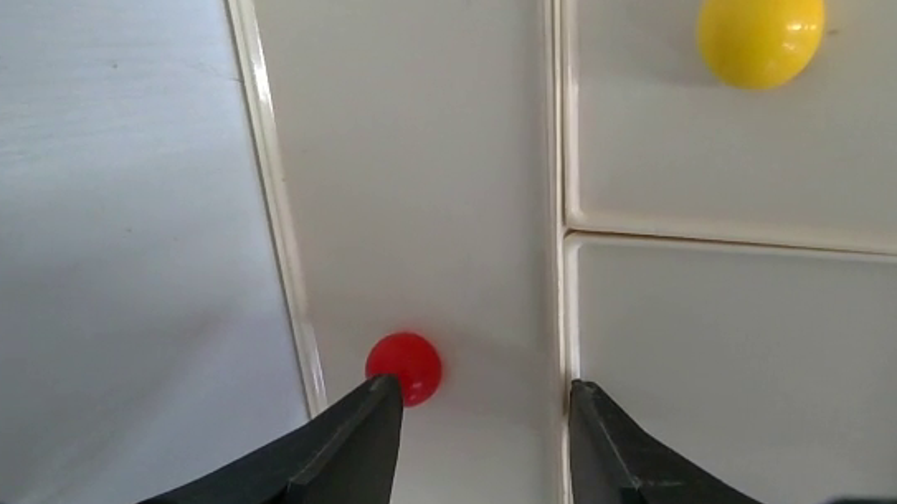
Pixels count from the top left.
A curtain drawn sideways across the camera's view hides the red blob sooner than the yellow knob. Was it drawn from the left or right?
left
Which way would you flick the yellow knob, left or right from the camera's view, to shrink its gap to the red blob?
left
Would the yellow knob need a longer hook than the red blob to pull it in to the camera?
no
